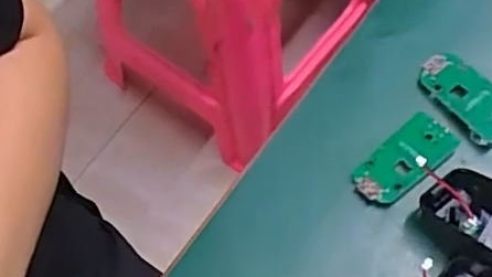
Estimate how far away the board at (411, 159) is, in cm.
38.8
